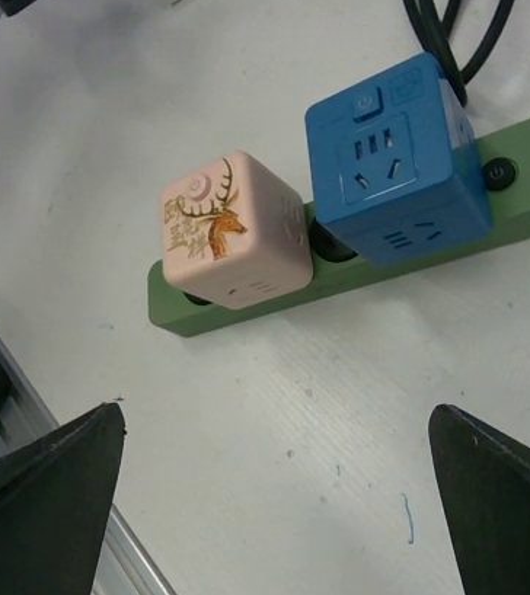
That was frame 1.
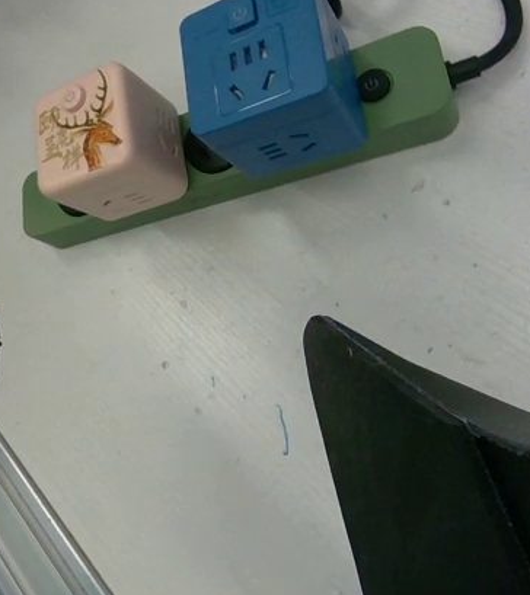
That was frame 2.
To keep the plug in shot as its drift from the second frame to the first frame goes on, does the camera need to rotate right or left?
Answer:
right
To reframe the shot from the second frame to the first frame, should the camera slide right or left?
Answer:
left
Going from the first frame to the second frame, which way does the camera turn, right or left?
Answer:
right
